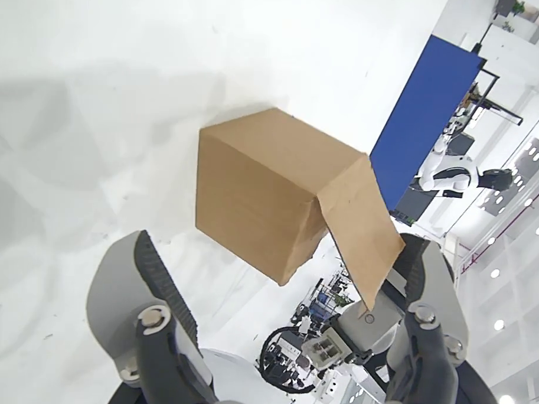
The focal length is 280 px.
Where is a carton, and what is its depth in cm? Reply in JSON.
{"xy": [262, 203], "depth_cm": 16.6}
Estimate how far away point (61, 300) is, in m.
0.139
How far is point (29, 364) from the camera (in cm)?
14.1
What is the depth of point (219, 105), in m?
0.163
